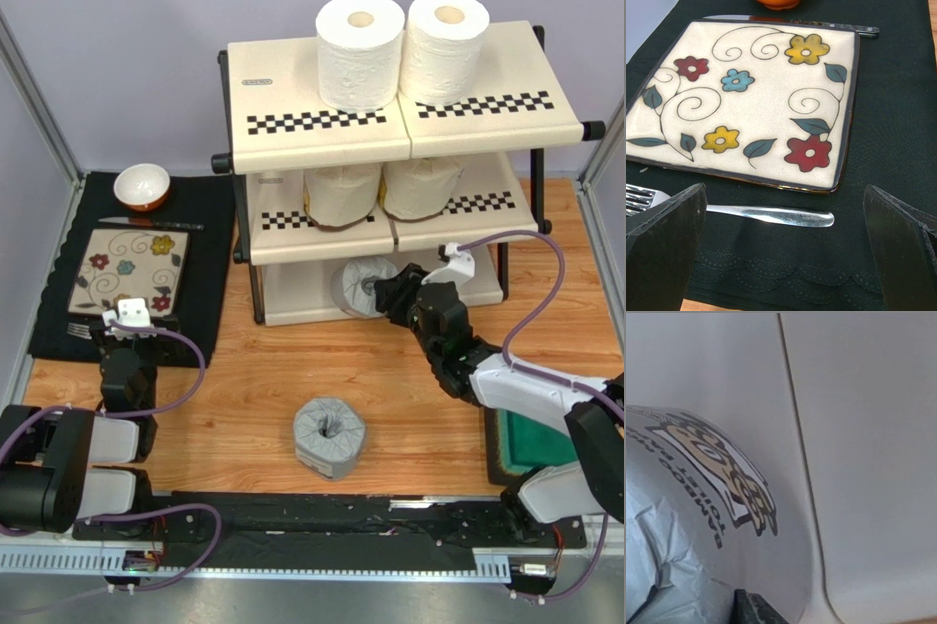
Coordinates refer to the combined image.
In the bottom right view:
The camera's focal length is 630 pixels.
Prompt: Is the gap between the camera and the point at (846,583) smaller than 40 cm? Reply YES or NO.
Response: YES

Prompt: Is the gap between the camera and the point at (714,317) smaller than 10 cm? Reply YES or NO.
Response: NO

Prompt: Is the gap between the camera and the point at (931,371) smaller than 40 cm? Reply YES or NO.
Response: YES

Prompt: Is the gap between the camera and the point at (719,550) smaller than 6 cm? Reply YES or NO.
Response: NO

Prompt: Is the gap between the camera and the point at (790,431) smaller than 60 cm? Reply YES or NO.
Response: YES

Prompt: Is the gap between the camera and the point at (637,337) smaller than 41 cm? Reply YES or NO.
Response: YES

